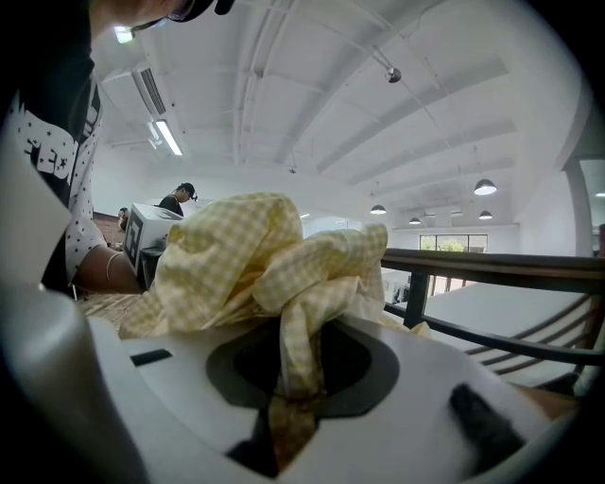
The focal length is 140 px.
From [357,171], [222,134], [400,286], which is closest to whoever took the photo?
[222,134]

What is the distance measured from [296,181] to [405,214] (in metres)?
5.454

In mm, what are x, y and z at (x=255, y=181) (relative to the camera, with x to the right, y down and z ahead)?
(-1687, -2111, 4456)

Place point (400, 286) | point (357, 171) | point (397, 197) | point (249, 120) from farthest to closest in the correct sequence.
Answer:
1. point (400, 286)
2. point (397, 197)
3. point (357, 171)
4. point (249, 120)

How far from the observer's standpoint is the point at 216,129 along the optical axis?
8.339 feet

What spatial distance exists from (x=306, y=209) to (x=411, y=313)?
5139mm

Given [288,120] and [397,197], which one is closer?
[288,120]

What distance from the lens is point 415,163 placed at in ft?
10.920

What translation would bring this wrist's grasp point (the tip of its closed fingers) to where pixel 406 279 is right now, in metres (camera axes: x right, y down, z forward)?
(5.971, 2.029, 7.250)

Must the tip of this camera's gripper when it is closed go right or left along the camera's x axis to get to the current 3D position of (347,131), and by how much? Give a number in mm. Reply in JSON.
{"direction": "right", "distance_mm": 1056}

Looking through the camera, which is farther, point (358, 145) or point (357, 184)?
point (357, 184)

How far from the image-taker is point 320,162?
14.921 ft

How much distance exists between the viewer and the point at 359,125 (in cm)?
267.4

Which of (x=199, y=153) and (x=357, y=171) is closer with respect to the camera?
(x=199, y=153)

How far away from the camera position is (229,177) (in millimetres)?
4083

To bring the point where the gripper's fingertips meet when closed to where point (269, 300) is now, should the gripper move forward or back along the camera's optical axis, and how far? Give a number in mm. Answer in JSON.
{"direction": "back", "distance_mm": 24}

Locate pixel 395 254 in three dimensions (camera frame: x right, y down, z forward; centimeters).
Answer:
(34.0, 3.9, 48.8)

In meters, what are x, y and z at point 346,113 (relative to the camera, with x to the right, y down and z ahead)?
(0.880, -2.819, 2.384)

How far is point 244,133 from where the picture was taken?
2698 millimetres

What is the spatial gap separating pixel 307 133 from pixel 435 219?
6.119m

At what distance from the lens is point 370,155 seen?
12.222 feet

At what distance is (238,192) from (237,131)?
2.068 meters

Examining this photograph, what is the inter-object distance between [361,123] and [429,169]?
2.843 m

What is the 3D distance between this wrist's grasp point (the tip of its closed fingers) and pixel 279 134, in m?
4.196

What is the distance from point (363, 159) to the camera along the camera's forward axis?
12.999 feet

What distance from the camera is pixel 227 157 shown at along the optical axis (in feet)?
12.319

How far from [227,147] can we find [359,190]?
5.366 meters
